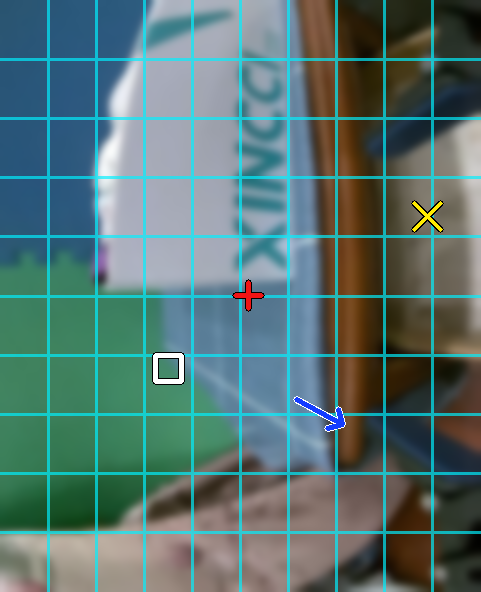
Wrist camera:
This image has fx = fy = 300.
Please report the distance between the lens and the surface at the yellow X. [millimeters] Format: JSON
{"value_mm": 301}
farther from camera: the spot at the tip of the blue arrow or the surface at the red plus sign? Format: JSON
{"value": "surface at the red plus sign"}
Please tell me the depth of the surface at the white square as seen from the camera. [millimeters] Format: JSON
{"value_mm": 584}
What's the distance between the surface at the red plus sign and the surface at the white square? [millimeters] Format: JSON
{"value_mm": 401}
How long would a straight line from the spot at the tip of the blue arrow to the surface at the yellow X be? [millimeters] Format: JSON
{"value_mm": 274}
